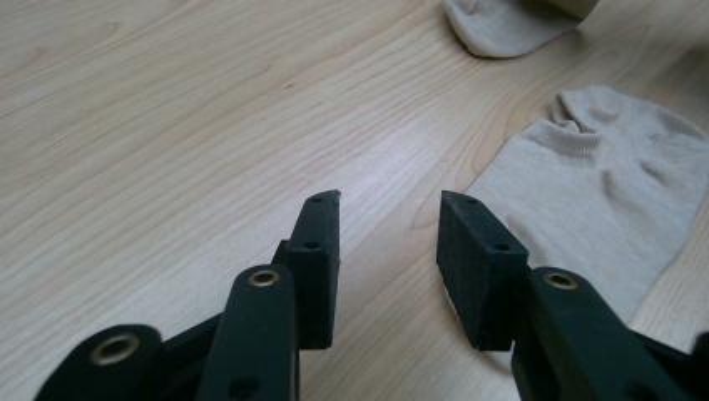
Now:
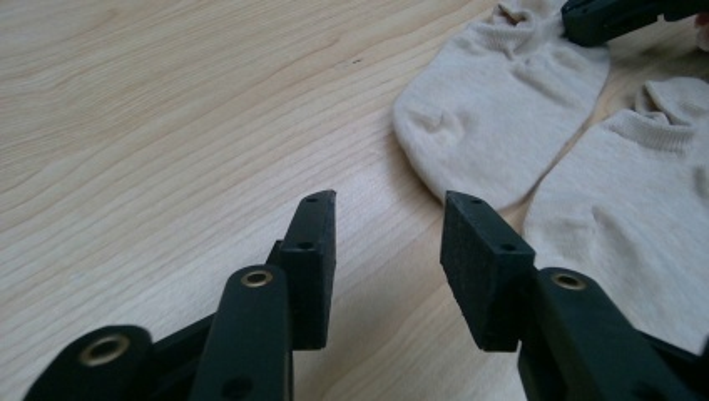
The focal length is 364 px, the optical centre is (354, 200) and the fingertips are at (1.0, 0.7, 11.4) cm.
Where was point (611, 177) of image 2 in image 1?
[529, 185]
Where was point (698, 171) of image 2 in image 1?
[605, 174]
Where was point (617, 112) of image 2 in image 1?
[535, 122]
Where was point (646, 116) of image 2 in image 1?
[559, 124]
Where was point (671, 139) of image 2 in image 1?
[581, 146]
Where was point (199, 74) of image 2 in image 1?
[131, 109]
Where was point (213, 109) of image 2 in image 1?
[145, 144]
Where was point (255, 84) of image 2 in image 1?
[187, 116]
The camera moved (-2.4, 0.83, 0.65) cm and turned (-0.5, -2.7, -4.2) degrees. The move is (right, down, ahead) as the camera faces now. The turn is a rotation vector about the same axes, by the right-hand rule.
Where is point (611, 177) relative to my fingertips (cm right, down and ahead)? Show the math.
Match in image 1: (529, 185)
Lens distortion: small
Corrected for the turn = (529, 185) rotated by (0.5, 2.7, 4.2) degrees = (551, 195)
Parallax in x = 551 − 611 = -60 px
Pixels from centre = 551 − 354 = 197 px
Depth = (focal length × move right − pixels from centre × move ahead) ÷ parallax = (364 × (-2.4) − 197 × 0.65) ÷ (-60) = (-873.6 − 128.05) ÷ (-60) = -1001.65 ÷ (-60) = 16.7 cm
Right of the camera = (x − centre x) × depth ÷ focal length = (611 − 354) × 16.7 ÷ 364 = 11.8 cm
Down from the camera = (y − centre y) × depth ÷ focal length = (177 − 200) × 16.7 ÷ 364 = -1.1 cm
From the fingertips = (right, down, depth) − fingertips = (11.8, -1.1, 16.7) − (1.0, 0.7, 11.4) = (10.8, -1.8, 5.3) cm
Would closing now pinch that exact spot? no
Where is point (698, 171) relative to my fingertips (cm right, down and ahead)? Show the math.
Match in image 1: (605, 174)
Lens distortion: small
Corrected for the turn = (605, 174) rotated by (0.5, 2.7, 4.2) degrees = (633, 190)
Parallax in x = 633 − 698 = -65 px
Pixels from centre = 633 − 354 = 279 px
Depth = (focal length × move right − pixels from centre × move ahead) ÷ parallax = (364 × (-2.4) − 279 × 0.65) ÷ (-65) = (-873.6 − 181.35) ÷ (-65) = -1054.95 ÷ (-65) = 16.2 cm
Right of the camera = (x − centre x) × depth ÷ focal length = (698 − 354) × 16.2 ÷ 364 = 15.3 cm
Down from the camera = (y − centre y) × depth ÷ focal length = (171 − 200) × 16.2 ÷ 364 = -1.3 cm
From the fingertips = (right, down, depth) − fingertips = (15.3, -1.3, 16.2) − (1.0, 0.7, 11.4) = (14.3, -2.0, 4.8) cm
Would closing now pinch that exact spot? no
